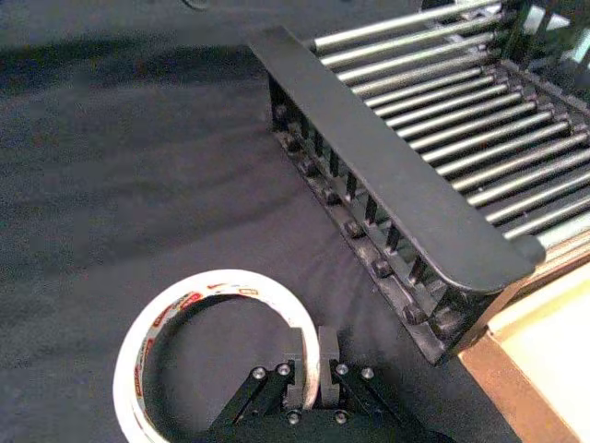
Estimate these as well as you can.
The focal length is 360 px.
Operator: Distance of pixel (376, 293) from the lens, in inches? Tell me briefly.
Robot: Pixel (376, 293) lies at roughly 8 inches from the camera.
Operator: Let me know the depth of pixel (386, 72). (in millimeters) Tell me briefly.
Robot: The camera is separated from pixel (386, 72) by 310 millimeters.
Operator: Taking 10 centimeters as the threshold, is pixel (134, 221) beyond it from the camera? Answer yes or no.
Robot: Yes.
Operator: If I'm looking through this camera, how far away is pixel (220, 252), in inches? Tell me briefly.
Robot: Looking through the camera, pixel (220, 252) is about 9 inches away.
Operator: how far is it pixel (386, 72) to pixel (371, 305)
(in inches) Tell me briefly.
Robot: Straight-line distance, pixel (386, 72) to pixel (371, 305): 8 inches.
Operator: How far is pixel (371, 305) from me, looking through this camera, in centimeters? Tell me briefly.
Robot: The distance between the lens and pixel (371, 305) is 20 centimeters.
